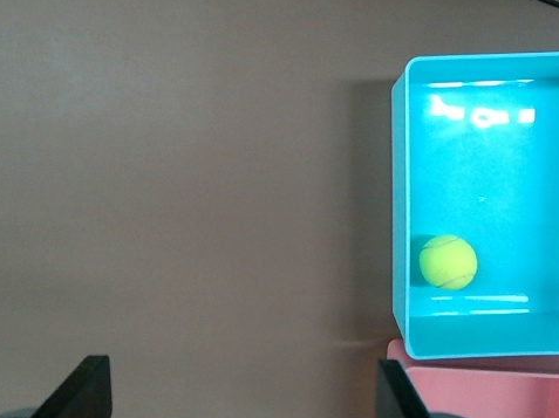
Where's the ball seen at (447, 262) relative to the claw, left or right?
right
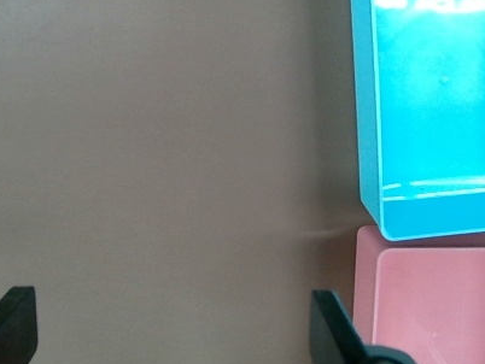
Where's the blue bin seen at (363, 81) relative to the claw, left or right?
right
